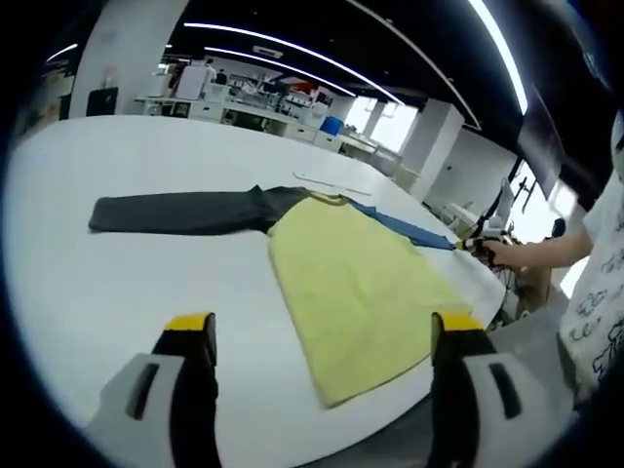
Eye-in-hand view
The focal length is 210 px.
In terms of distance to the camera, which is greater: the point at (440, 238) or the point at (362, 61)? point at (362, 61)
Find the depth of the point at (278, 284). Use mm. 240
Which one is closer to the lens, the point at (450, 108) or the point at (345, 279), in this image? point at (345, 279)
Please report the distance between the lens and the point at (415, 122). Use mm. 4808
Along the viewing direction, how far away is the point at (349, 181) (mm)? 767
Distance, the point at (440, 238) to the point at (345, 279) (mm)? 531
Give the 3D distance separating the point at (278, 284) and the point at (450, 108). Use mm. 5146
